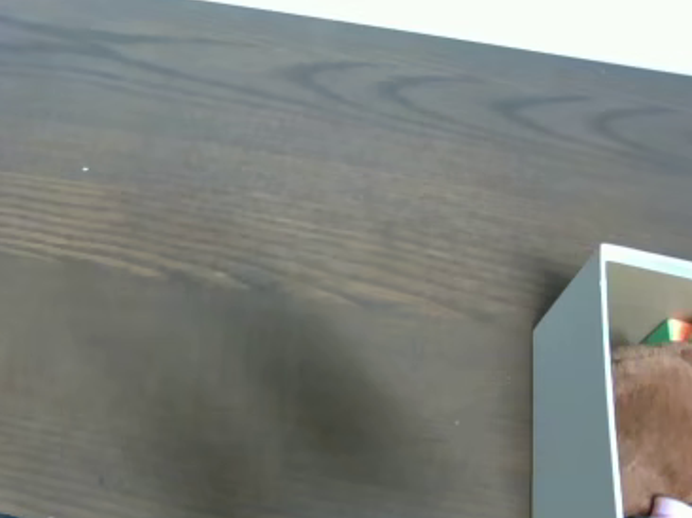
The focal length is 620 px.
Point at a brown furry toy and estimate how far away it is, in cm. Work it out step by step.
Pixel: (677, 405)
Edges: (675, 342), (688, 502)
Size in the image = sqrt((688 - 675)**2 + (502 - 342)**2) = 161 px
Physical size ~ 8.4 cm
Distance = focal length * physical size / size in the image = 620 * 8.4 / 161 = 32.3 cm
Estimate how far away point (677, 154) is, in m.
0.563
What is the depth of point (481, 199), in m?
0.510
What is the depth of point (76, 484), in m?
0.358
